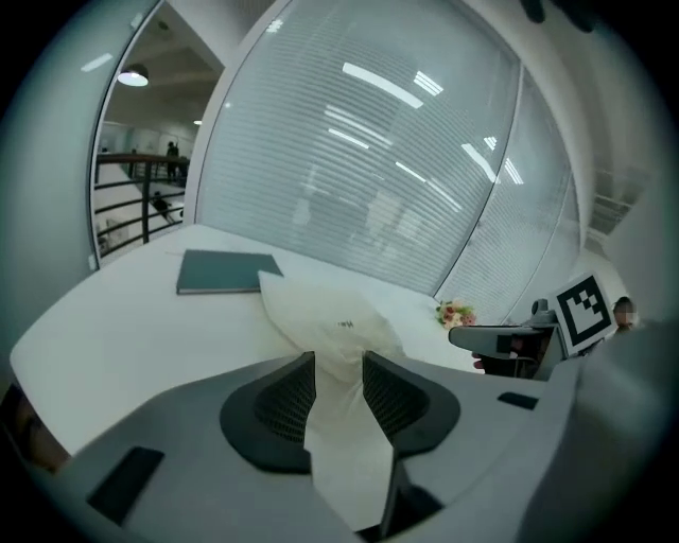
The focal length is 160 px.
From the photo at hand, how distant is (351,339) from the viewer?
27.2cm

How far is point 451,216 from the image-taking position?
563mm

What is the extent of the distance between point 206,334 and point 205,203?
495mm

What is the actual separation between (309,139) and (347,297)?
48.2 cm

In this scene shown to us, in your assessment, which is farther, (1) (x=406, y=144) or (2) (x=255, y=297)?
(1) (x=406, y=144)

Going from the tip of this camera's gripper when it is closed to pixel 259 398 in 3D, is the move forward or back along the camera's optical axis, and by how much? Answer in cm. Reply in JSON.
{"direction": "back", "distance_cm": 6.4}

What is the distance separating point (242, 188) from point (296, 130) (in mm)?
246

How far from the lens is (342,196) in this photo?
49.4 cm

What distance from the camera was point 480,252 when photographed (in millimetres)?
649

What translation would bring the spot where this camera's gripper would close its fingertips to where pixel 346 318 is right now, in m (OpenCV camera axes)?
(0.009, 0.041, 0.214)

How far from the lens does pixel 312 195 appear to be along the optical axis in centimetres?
48.0

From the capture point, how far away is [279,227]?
51.1 cm

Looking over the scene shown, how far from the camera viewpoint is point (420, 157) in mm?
447

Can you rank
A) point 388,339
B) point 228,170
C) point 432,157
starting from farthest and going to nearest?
1. point 432,157
2. point 228,170
3. point 388,339

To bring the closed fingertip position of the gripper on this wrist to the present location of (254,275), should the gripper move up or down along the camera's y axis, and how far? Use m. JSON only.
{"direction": "up", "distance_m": 0.050}

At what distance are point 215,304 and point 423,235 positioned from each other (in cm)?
69.1

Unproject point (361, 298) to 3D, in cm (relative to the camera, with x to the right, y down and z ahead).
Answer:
(6.1, 6.7, 41.6)

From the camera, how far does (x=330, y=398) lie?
0.573 feet

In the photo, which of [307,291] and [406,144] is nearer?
[307,291]

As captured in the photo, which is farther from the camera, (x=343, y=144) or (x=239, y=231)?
(x=239, y=231)

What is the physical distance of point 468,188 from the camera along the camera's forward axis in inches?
19.96

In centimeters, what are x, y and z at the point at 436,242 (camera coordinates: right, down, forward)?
(41.9, -13.3, 61.0)

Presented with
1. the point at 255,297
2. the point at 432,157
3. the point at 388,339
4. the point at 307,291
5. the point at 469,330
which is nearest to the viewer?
the point at 469,330

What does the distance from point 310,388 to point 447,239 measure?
750 mm

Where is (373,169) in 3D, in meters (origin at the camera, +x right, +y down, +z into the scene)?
(0.117, -0.342, 0.460)

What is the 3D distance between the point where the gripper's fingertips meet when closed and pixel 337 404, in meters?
0.130

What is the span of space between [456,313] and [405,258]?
28.7 cm
